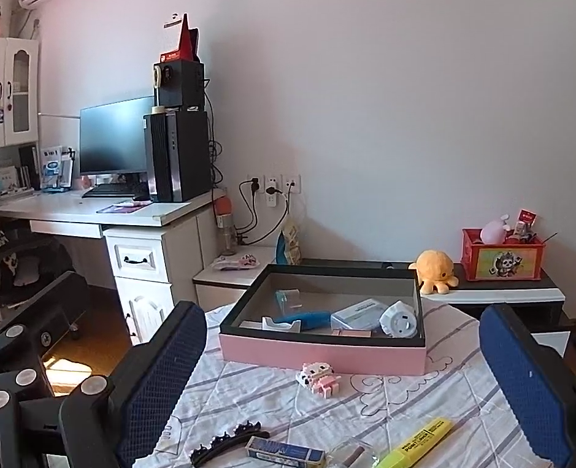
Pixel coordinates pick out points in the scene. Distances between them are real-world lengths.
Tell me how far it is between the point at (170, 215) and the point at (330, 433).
1.13m

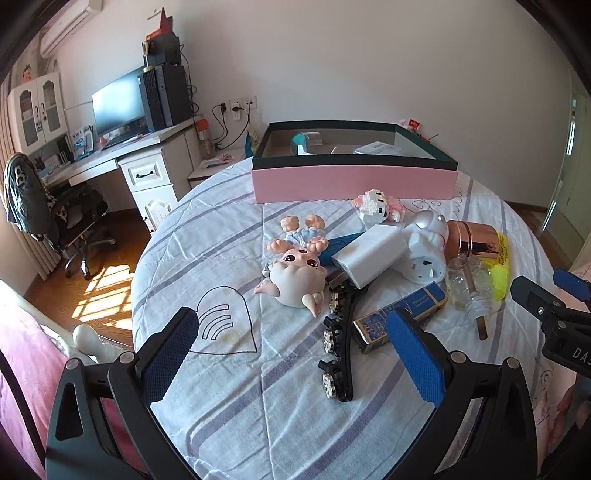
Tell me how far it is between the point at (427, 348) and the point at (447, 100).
1.79m

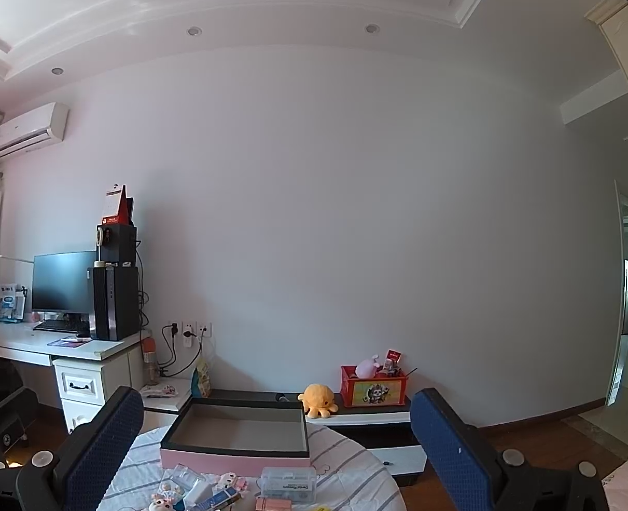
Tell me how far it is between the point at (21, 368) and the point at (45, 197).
1.32m

